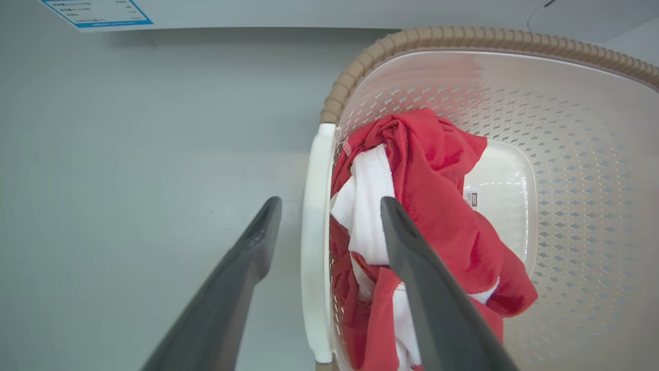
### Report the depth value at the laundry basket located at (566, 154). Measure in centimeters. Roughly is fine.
I'd estimate 24 cm.

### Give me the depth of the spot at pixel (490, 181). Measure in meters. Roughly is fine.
Estimated at 0.28 m.

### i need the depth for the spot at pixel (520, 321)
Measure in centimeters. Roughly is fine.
About 24 cm.

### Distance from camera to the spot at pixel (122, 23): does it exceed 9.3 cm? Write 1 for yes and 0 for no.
1

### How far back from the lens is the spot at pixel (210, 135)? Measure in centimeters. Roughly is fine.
Close to 25 cm.

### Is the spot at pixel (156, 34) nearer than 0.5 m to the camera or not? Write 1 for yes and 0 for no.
1

